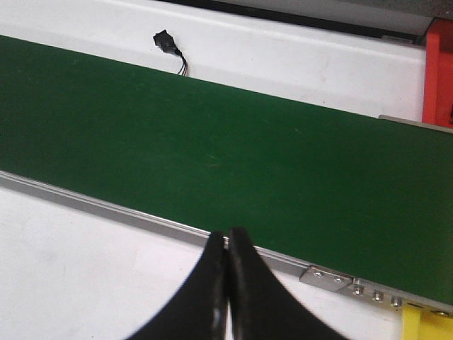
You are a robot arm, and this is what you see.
The green conveyor belt at x=343, y=191: nearer than 30 cm to the end effector's fingertips? Return a boolean.
True
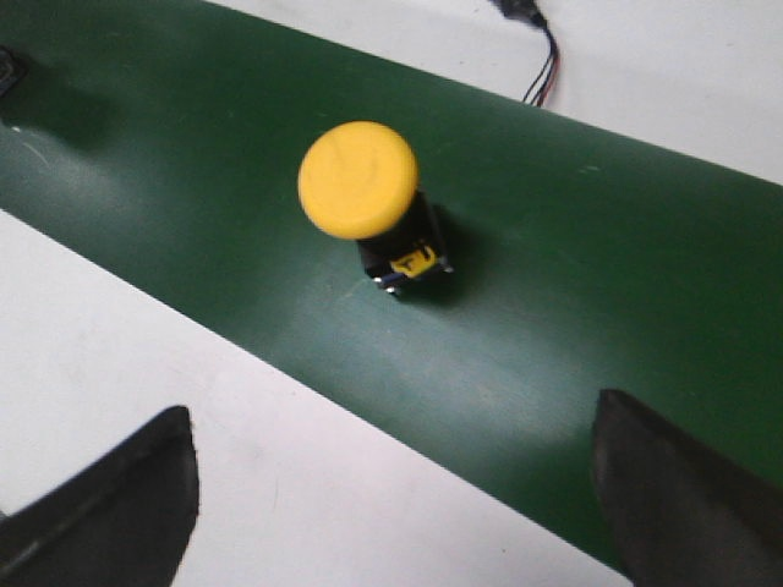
The yellow button at x=357, y=171: nearer than 10 cm to the end effector's fingertips? Return a boolean.
True
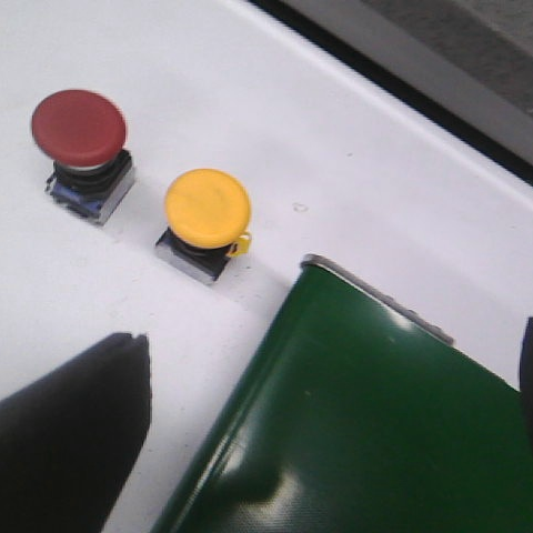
The red button at x=78, y=127: nearer than 33 cm to the end effector's fingertips? Return a boolean.
True
